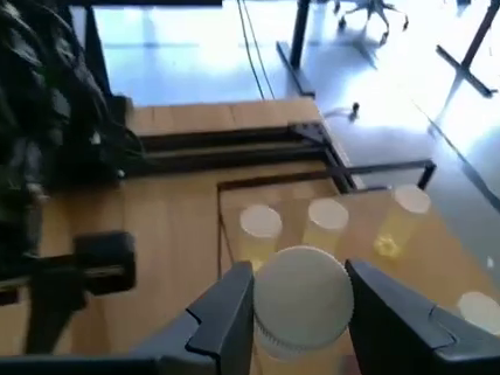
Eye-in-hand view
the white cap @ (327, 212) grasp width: 2.7 cm
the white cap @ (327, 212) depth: 25.2 cm
